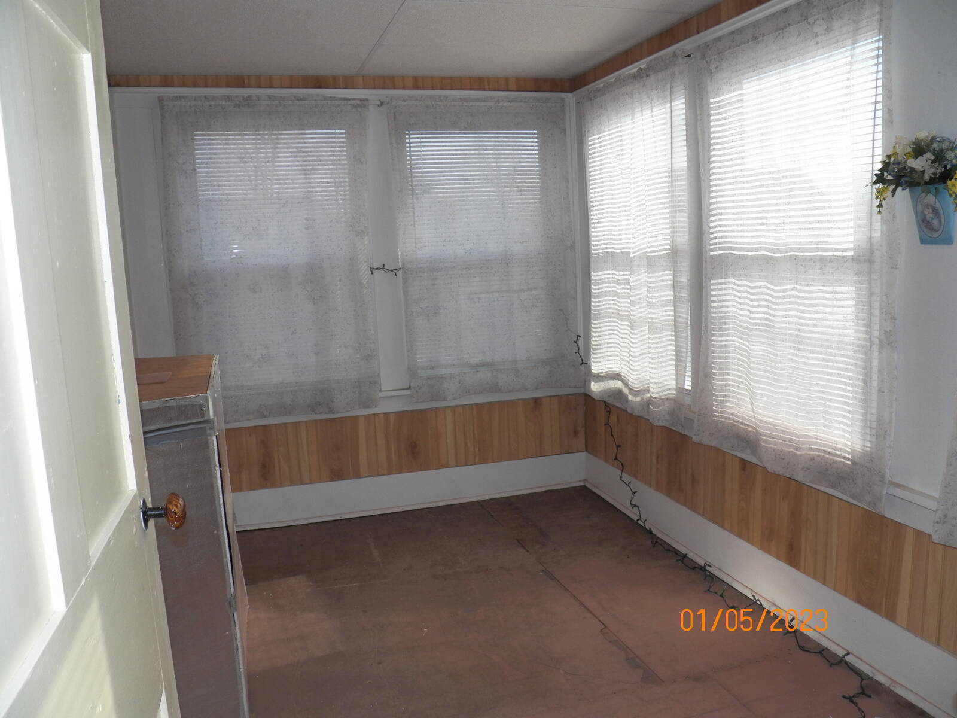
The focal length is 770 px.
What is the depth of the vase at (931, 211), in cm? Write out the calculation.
Endpoints: (929, 186), (941, 244)
True size ~ 15.7 cm
Apparent size = sqrt((941 - 929)**2 + (244 - 186)**2) = 59 px
Depth = focal length * true size / apparent size = 770 * 15.7 / 59 = 204.9 cm
